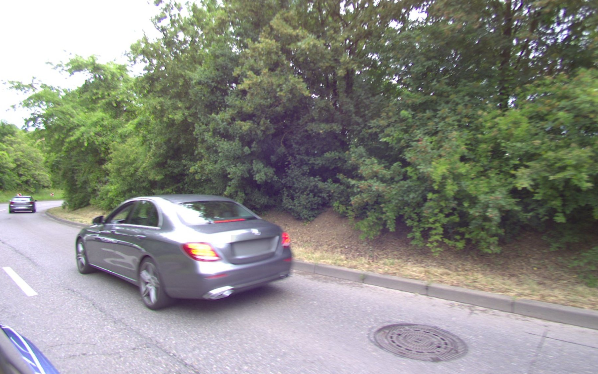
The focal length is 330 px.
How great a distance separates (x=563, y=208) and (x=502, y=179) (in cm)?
96

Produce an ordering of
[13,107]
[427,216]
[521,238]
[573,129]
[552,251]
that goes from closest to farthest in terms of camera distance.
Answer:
[573,129], [552,251], [521,238], [427,216], [13,107]

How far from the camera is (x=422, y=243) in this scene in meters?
6.11

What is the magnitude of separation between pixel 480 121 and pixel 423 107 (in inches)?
44.9

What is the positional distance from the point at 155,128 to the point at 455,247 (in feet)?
39.3

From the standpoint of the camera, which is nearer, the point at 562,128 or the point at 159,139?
the point at 562,128

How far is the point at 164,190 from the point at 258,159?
7946mm

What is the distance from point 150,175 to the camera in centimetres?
1320

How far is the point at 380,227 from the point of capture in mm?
7305

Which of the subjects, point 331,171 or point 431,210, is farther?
point 331,171

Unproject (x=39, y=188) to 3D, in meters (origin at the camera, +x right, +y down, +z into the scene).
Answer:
(-47.45, 0.31, 59.41)

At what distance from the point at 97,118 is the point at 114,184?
415 cm

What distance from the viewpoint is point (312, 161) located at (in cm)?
893

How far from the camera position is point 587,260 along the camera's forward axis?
4.98m

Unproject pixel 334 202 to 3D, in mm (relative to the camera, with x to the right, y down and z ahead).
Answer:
(910, 395, 8473)

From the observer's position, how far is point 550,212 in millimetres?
5092

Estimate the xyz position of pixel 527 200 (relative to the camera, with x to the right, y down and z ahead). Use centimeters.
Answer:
(359, 21, 526)

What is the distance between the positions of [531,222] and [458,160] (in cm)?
182

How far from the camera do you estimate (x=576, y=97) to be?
5128 millimetres

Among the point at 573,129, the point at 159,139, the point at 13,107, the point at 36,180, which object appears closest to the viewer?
the point at 573,129

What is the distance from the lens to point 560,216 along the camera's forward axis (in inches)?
219

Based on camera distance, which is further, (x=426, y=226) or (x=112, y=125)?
(x=112, y=125)

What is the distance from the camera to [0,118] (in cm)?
5685
